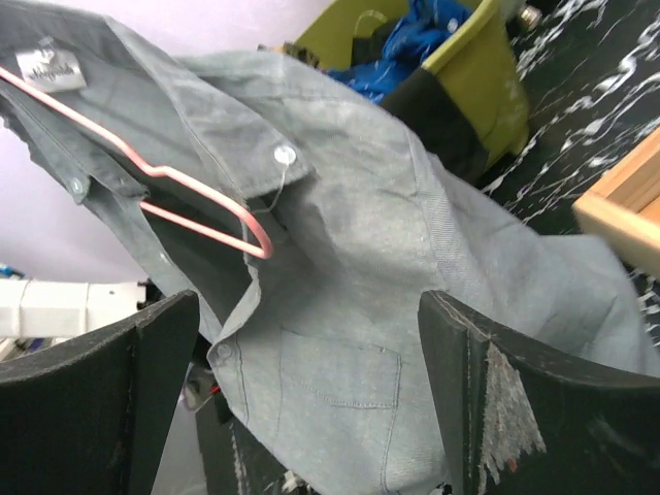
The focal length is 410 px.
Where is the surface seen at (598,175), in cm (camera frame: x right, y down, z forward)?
(24.8, -7.0, 37.2)

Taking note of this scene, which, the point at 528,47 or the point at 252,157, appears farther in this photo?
the point at 528,47

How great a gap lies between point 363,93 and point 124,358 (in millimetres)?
513

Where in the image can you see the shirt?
[392, 310]

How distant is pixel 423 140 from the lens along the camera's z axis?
36.1 cm

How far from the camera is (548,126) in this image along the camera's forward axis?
44.3 cm

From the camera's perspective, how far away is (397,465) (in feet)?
0.742

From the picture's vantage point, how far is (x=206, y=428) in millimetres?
526

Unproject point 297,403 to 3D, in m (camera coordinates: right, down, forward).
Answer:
(-0.023, 0.106, 0.281)

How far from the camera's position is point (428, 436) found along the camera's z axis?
0.730 feet

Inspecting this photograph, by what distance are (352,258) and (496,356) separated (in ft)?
0.453

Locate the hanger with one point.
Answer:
[227, 204]

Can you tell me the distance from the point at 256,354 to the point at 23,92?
224 mm

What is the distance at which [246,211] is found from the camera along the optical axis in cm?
18.4

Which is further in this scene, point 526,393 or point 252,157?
point 252,157

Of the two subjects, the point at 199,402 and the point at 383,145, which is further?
the point at 199,402

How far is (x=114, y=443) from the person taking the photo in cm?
8.6

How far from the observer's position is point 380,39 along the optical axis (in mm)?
610

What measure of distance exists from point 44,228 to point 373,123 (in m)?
0.725
